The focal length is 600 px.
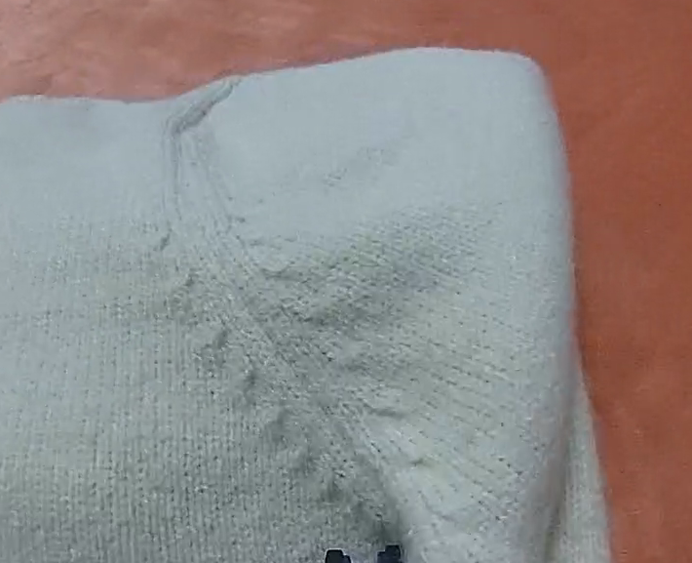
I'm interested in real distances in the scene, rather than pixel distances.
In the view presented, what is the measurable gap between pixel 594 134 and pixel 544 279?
148 millimetres

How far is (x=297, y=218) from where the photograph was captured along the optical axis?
13.4cm

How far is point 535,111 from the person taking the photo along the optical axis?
0.472ft

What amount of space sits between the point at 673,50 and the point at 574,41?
0.054m

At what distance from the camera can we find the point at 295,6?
1.232 feet

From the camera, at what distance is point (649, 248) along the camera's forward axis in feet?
0.620

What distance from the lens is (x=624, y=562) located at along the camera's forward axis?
128 millimetres

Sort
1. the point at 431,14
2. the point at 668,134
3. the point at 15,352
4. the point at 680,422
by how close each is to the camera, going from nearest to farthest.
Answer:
1. the point at 15,352
2. the point at 680,422
3. the point at 668,134
4. the point at 431,14

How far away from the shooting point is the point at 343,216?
0.129m

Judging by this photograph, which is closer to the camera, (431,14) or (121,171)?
(121,171)

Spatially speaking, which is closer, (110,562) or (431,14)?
(110,562)

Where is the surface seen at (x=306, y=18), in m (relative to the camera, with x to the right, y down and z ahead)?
(-0.026, -0.169, 0.358)

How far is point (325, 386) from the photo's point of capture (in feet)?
0.373

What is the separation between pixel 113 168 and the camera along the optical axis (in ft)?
0.552

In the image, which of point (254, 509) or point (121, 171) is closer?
point (254, 509)

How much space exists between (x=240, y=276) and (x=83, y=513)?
5.9 cm

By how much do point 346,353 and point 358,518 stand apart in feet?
0.103

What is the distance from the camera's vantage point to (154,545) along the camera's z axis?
4.01 inches

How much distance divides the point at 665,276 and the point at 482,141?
0.295 ft

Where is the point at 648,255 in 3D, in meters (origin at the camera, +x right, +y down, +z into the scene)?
(0.101, -0.013, 0.187)

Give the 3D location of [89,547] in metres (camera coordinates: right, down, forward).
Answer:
(-0.051, 0.049, 0.101)

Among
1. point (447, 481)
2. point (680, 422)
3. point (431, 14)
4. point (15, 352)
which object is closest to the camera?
point (447, 481)

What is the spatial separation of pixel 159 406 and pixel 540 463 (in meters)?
0.074
